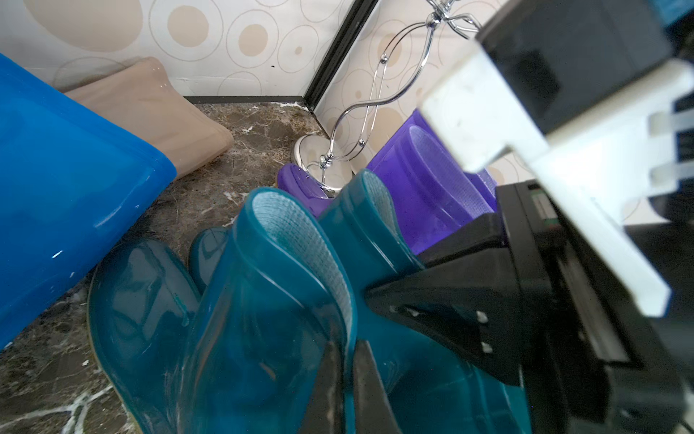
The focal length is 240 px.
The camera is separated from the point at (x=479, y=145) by 6.6 centimeters.
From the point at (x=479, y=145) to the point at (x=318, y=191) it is 39.9 centimeters.
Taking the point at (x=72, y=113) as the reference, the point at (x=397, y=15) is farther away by 28.7 centimeters.
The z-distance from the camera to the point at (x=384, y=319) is 14.5 centimeters.
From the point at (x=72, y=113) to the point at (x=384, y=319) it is 30.7 centimeters.
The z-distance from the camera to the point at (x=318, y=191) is 45.5 centimeters.
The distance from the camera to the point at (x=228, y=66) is 46.2 centimeters.
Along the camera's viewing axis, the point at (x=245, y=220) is 8.6 centimeters out.
